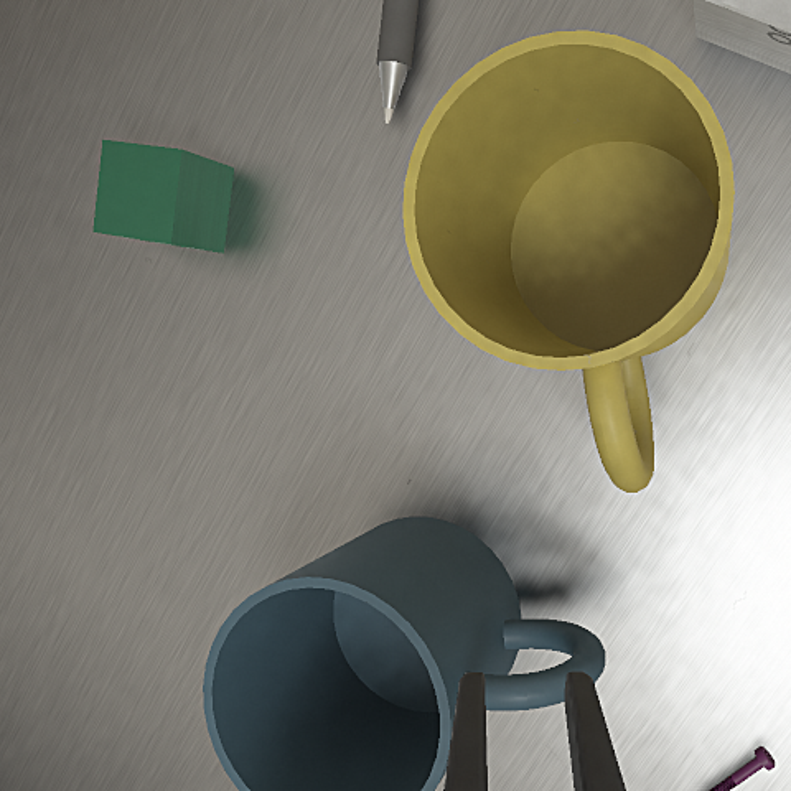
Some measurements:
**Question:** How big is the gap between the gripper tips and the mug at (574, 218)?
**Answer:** 19.6 cm

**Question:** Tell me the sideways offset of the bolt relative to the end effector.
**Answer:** 8.4 cm to the right

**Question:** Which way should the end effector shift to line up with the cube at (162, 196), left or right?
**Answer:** Left

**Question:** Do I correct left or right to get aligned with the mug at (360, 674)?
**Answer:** Left

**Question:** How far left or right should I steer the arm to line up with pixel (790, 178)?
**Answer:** 9.7 cm to the right

